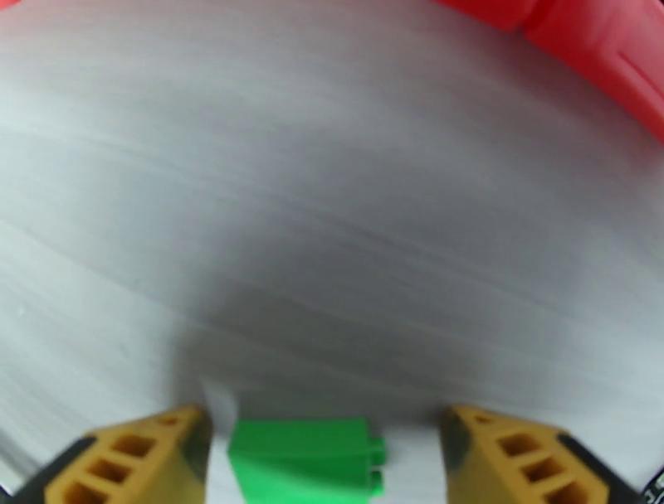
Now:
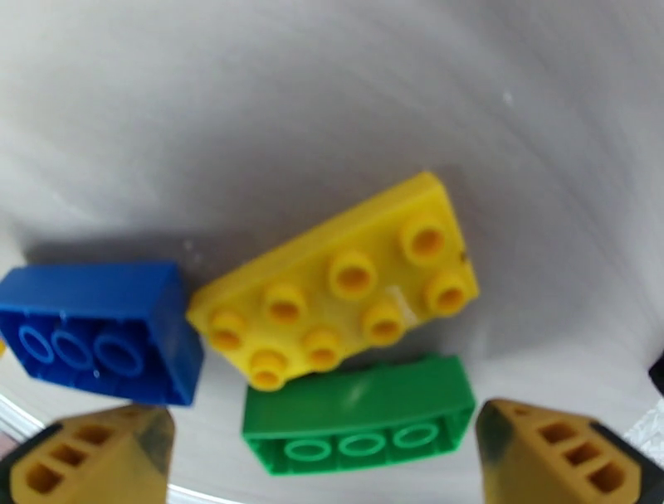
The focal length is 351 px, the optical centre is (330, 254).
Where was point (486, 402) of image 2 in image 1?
on the gripper
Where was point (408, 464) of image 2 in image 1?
out of view
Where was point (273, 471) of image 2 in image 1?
out of view
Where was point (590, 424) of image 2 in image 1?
on the gripper
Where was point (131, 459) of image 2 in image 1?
on the gripper
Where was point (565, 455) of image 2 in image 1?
on the gripper
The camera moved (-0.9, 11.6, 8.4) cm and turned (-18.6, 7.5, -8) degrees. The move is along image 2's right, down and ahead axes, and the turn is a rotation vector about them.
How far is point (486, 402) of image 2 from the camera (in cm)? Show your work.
In image 1: it moves with the camera, so can't triangulate
Depth ~ 8.8 cm
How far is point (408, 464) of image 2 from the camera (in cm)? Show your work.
In image 1: out of view, so can't triangulate
Depth ~ 15.2 cm
